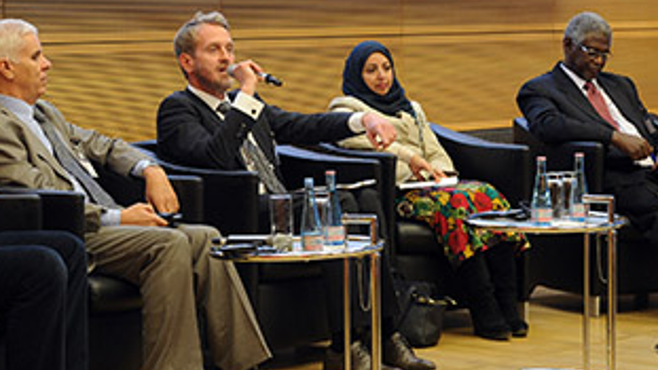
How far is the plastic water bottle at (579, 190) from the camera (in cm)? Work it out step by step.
Opposite edges: (579, 152), (578, 220)
Physical size ≈ 22.6 cm
Size in pixels = √((579 − 578)² + (220 − 152)²) = 68 px
Focal length ≈ 1550 px
Depth = focal length × physical size / size in pixels = 1550 × 22.6 / 68 = 515.1 cm
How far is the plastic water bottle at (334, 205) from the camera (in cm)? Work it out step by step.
Opposite edges: (333, 170), (336, 249)
Physical size ≈ 22.9 cm
Size in pixels = √((336 − 333)² + (249 − 170)²) = 79 px
Depth = focal length × physical size / size in pixels = 1550 × 22.9 / 79 = 449.3 cm
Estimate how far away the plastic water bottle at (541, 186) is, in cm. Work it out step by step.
Opposite edges: (537, 156), (545, 223)
Physical size ≈ 22.3 cm
Size in pixels = √((545 − 537)² + (223 − 156)²) = 67 px
Depth = focal length × physical size / size in pixels = 1550 × 22.3 / 67 = 515.9 cm
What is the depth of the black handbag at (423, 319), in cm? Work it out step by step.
Opposite edges: (425, 281), (425, 348)
Physical size ≈ 25.4 cm
Size in pixels = 348 − 281 = 67 px
Depth = focal length × physical size / size in pixels = 1550 × 25.4 / 67 = 587.6 cm
